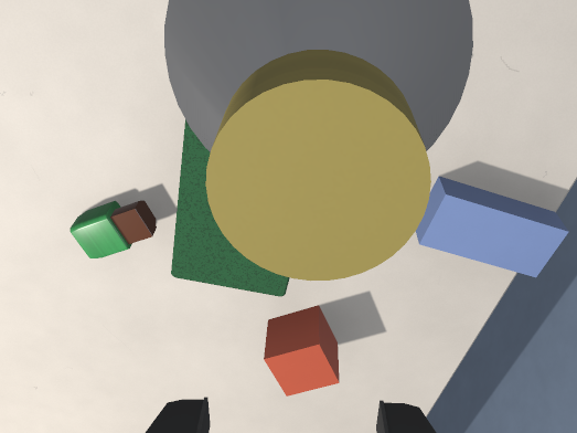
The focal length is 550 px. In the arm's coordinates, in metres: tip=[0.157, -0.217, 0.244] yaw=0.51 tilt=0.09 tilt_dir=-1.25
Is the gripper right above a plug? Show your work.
Plug: at (113, 228)
Going straight down, the gripper lands at: (307, 98)
Error right in the picture ≈ -0.099 m
Error up in the picture ≈ -0.066 m
Picture right, in the arm's axes = (cos(yaw), sin(yaw)) = (cos(0.51), sin(0.51)) = (0.873, 0.488)
Picture up, in the arm's axes = (-sin(yaw), cos(yaw)) = (-0.488, 0.873)
Move = error right * picture right + error up * picture up = -0.099 * (0.873, 0.488) + (-0.066) * (-0.488, 0.873) = (-0.054, -0.106) m
Goal = tip + move = (0.157, -0.217) + (-0.054, -0.106) = (0.103, -0.323) m
Length of the move = sqrt((-0.054)^2 + (-0.106)^2) = 0.119 m
Lined up (within 0.02 m)? 0.119 >= 0.02, so no
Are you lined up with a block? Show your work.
Block: at (490, 228)
Going straight down, the gripper lands at: (307, 98)
Error right in the picture ≈ 0.095 m
Error up in the picture ≈ -0.057 m
Picture right, in the arm's axes = (cos(yaw), sin(yaw)) = (cos(0.51), sin(0.51)) = (0.873, 0.488)
Picture up, in the arm's axes = (-sin(yaw), cos(yaw)) = (-0.488, 0.873)
Move = error right * picture right + error up * picture up = 0.095 * (0.873, 0.488) + (-0.057) * (-0.488, 0.873) = (0.111, -0.003) m
Goal = tip + move = (0.157, -0.217) + (0.111, -0.003) = (0.268, -0.220) m
Length of the move = sqrt(0.111^2 + (-0.003)^2) = 0.111 m
Lined up (within 0.02 m)? 0.111 >= 0.02, so no
